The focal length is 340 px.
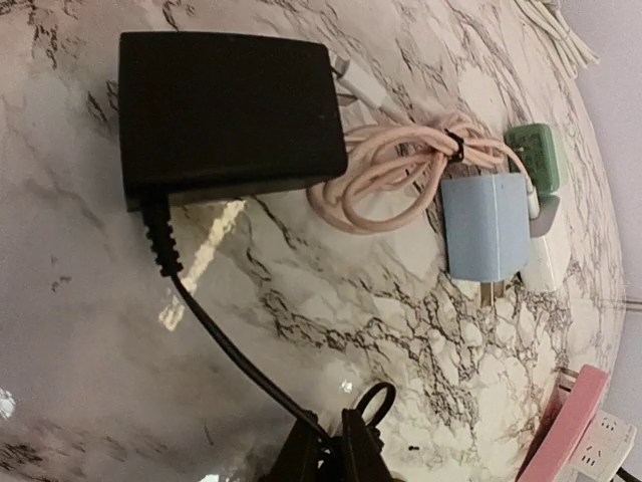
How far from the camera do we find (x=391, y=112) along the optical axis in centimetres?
12.1

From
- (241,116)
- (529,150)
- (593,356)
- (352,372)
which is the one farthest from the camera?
(593,356)

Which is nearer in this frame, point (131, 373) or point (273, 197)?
point (131, 373)

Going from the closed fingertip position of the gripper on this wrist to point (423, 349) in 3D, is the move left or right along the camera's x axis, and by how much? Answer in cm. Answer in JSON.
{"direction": "right", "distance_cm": 4.0}

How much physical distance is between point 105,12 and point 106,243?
0.210 feet

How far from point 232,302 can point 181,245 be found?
0.068 ft

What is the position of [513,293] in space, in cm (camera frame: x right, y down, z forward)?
(11.2, 2.8, 18.3)

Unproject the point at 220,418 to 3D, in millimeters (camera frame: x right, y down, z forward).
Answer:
(-31, 49, 86)

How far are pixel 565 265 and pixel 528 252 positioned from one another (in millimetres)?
68

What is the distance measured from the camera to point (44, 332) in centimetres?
6.0

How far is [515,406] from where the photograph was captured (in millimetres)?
201

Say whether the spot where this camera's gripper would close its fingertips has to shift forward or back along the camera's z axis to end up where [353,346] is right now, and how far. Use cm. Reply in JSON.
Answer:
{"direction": "forward", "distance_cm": 2.0}

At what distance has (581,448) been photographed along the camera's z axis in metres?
0.24

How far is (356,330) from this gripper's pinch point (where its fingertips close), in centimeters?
3.4

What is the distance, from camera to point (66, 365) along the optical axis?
0.06 m

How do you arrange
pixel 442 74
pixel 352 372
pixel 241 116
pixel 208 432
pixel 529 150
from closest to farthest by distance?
pixel 241 116 < pixel 208 432 < pixel 352 372 < pixel 442 74 < pixel 529 150

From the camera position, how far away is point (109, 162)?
0.228 feet

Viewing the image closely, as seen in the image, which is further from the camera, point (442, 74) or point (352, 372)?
point (442, 74)

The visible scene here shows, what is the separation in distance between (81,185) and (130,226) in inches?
0.65

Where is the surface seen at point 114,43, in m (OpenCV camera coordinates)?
(-0.056, -0.054, 0.067)

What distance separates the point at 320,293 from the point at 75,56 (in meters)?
0.10

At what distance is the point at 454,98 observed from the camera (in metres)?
0.15

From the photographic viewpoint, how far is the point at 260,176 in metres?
0.06

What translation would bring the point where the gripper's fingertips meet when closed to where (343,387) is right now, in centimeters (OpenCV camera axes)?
(0.5, -0.5, 1.8)

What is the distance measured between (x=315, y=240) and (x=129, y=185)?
61 mm

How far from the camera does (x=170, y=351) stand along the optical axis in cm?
7.9

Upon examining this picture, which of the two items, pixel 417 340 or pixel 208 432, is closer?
pixel 208 432
